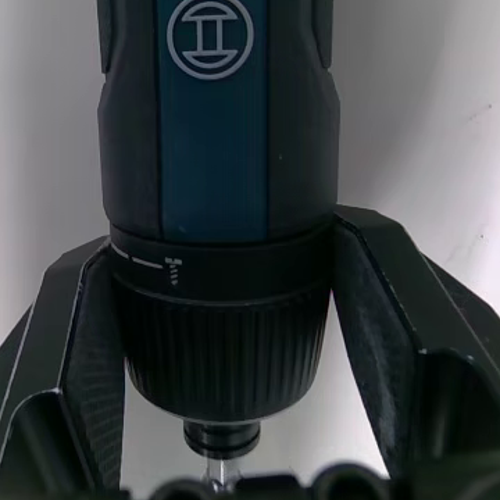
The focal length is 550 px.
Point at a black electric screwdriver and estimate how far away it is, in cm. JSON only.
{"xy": [220, 110], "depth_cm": 7.3}
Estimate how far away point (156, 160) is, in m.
0.077
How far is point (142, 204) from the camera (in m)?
0.079
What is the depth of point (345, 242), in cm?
8.3
